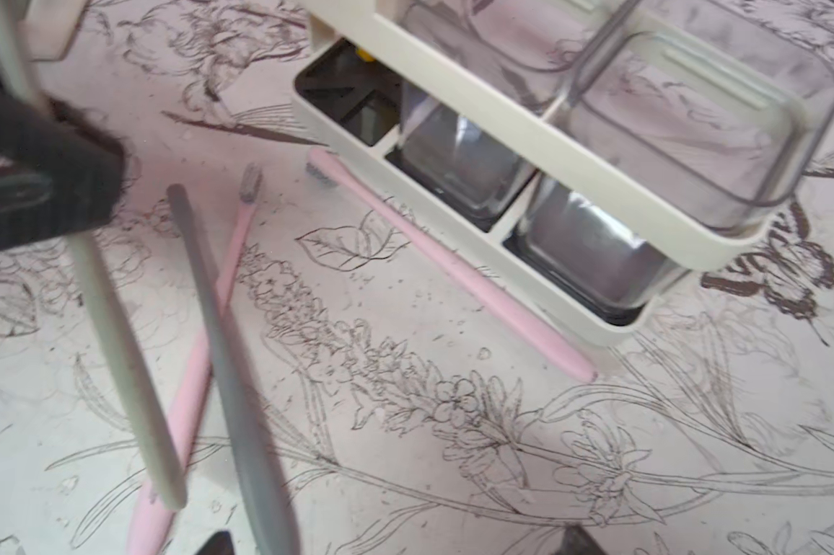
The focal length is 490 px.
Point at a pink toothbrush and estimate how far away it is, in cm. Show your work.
Location: (546, 339)
Edge pixels: (309, 152), (594, 378)
Apparent size = sqrt((594 - 309)^2 + (378 - 152)^2) = 364 px
Physical size ≈ 18.2 cm
Depth = focal length * physical size / apparent size = 490 * 18.2 / 364 = 24.5 cm
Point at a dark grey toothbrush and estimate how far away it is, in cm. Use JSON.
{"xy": [257, 465], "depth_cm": 20.8}
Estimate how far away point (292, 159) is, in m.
0.285
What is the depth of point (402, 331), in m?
0.245
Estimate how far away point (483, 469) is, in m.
0.219
